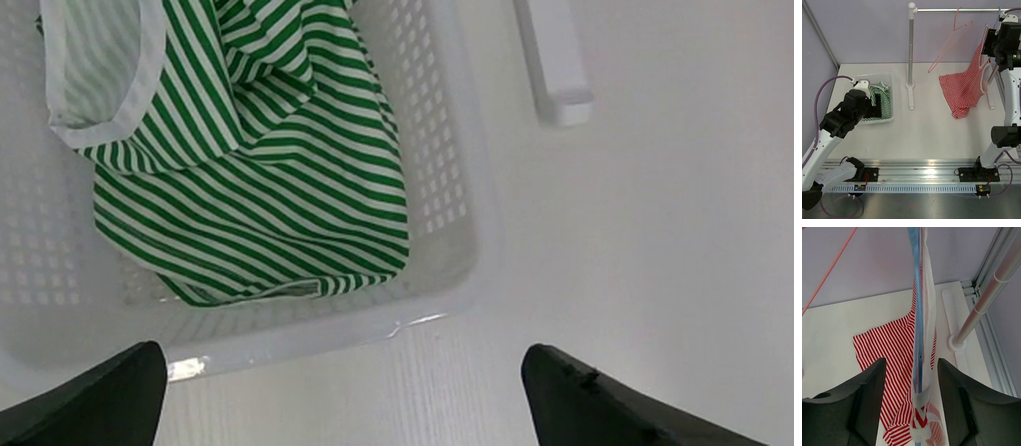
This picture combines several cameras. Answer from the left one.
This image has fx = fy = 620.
Comparing the green striped garment at pixel (245, 134) with the white basket at pixel (465, 237), the fingertips are nearer to the white basket.
